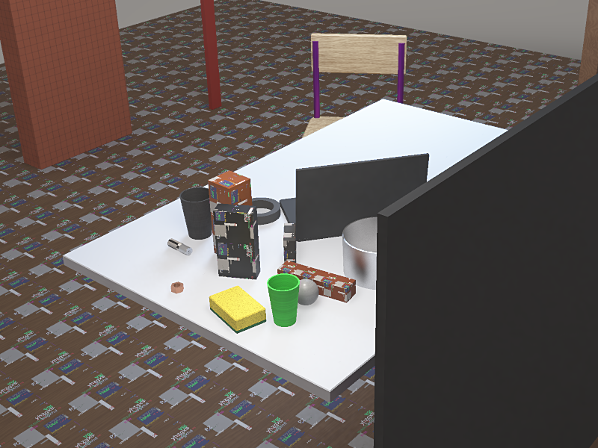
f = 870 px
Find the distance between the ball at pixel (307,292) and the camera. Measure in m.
1.83 meters

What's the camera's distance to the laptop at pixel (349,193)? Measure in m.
2.06 meters

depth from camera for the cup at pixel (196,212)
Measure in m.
2.09 meters

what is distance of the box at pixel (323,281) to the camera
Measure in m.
1.88 meters

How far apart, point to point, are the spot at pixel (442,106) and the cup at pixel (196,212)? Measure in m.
3.52 meters

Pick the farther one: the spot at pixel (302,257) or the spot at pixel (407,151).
The spot at pixel (407,151)

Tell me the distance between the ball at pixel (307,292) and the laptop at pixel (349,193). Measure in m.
0.33 meters

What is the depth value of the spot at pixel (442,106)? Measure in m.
5.35 meters

